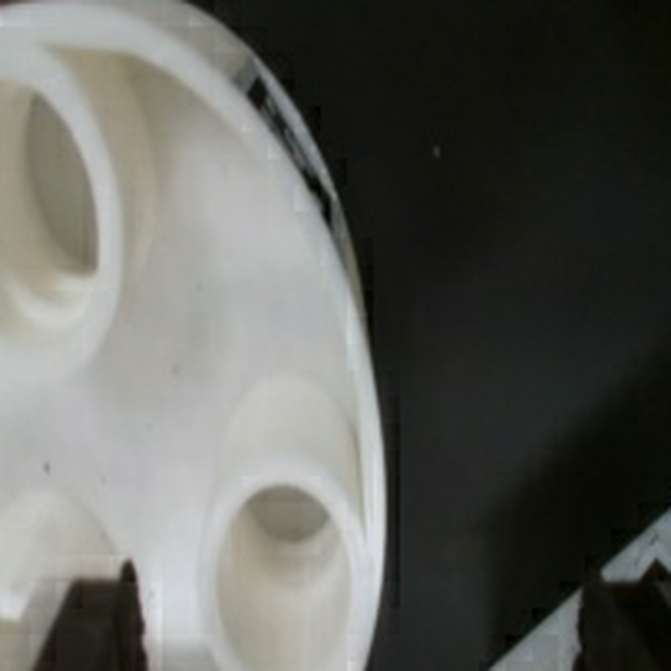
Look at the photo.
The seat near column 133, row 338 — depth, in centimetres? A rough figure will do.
That's 11 centimetres.
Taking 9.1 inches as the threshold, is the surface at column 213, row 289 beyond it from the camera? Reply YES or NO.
NO
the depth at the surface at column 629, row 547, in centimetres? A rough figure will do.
Around 13 centimetres.
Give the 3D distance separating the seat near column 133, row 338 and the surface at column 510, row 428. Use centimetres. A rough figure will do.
Roughly 8 centimetres in a straight line.
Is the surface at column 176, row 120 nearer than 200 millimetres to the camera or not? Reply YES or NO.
YES
